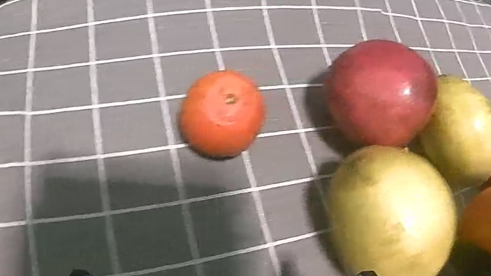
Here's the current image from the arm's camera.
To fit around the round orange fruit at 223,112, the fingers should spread 4 centimeters.
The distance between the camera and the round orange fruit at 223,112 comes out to 16 centimeters.
